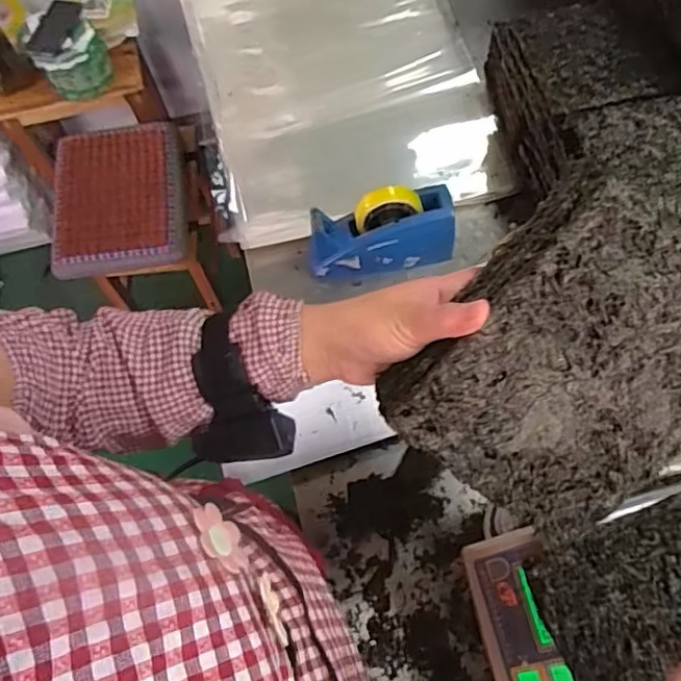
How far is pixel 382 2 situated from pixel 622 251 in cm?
98.6

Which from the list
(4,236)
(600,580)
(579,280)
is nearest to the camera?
(579,280)

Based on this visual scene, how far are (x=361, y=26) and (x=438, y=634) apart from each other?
3.330 feet

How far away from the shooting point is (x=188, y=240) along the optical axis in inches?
47.87

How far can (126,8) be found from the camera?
1480mm

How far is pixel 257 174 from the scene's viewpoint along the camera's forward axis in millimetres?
995

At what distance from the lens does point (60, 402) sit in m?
0.406

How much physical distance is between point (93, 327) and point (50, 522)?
209 mm

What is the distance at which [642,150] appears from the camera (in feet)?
2.428

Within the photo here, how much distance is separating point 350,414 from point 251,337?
1.139 ft

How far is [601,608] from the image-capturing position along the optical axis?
1.463 ft

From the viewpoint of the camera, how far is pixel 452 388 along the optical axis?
0.373m

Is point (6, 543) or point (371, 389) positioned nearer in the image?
point (6, 543)

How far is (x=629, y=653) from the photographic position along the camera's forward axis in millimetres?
429

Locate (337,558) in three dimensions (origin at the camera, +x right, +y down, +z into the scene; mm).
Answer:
(-2, 272, 742)

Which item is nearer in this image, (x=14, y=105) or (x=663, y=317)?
(x=663, y=317)

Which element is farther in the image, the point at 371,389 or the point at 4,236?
the point at 4,236

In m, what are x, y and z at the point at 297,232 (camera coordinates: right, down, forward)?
(-0.061, -0.155, 0.912)

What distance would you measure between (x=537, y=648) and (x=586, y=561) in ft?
0.344

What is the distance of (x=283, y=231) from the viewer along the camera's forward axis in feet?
2.986

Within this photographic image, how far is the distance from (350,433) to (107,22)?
1205mm

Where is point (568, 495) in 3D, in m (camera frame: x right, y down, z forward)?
(0.159, 0.108, 0.408)

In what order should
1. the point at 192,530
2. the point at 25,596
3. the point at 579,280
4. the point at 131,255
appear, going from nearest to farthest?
the point at 25,596 → the point at 192,530 → the point at 579,280 → the point at 131,255
